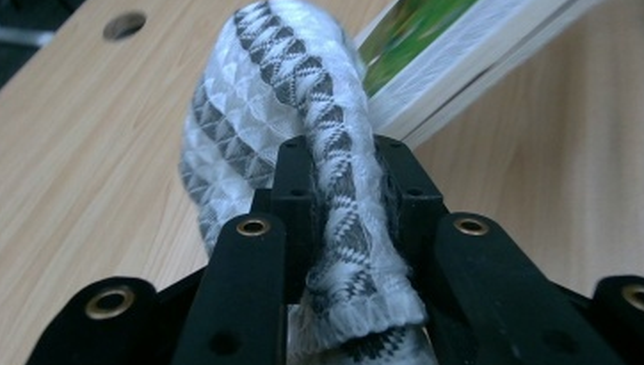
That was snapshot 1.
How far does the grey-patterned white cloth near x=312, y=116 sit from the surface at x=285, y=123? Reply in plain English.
It comes to 2.2 centimeters.
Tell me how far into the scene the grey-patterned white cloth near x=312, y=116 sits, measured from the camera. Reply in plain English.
I'd say 10.5 centimeters.
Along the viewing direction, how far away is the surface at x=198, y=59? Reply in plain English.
I'd estimate 35.6 centimeters.
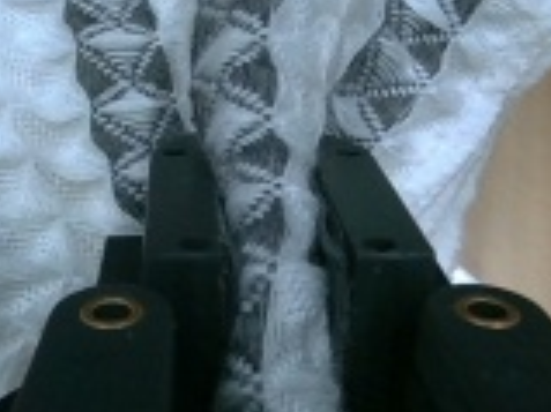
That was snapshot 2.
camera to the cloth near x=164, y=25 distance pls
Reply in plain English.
It's roughly 11.8 centimeters from the lens.
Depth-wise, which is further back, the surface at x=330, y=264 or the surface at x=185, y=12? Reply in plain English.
the surface at x=185, y=12
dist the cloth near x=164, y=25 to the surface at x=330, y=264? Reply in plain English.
Looks like 5.0 centimeters.
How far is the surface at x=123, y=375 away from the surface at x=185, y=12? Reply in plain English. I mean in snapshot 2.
Somewhere around 7.1 centimeters.
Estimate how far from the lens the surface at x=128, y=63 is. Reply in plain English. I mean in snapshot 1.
Its depth is about 37.1 centimeters.
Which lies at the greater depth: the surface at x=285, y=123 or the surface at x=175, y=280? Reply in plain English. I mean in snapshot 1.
The surface at x=175, y=280 is deeper.
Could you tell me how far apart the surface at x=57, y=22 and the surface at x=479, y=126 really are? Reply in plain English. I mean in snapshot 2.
The distance is about 6.8 centimeters.
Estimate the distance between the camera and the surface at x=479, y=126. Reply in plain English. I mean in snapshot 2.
It's about 11.4 centimeters away.
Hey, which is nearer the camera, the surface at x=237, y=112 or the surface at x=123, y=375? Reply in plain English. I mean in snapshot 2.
The surface at x=123, y=375 is nearer the lens.
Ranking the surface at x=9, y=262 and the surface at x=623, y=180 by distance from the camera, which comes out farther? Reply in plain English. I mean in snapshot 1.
Looks like the surface at x=9, y=262.
